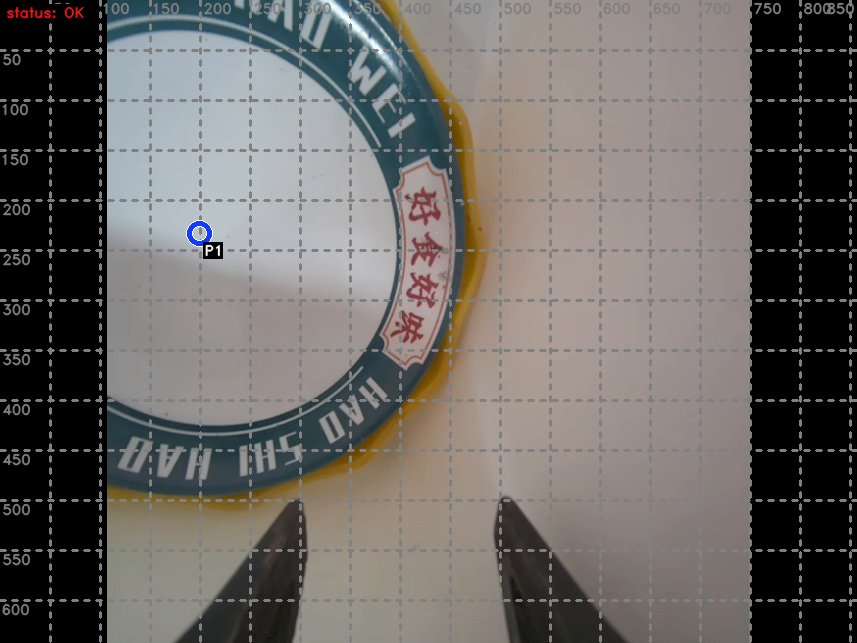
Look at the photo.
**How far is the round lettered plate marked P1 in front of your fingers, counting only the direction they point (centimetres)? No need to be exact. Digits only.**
7

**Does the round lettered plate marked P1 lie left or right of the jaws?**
left

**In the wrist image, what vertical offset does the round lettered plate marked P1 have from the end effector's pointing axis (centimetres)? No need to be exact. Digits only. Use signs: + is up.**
5

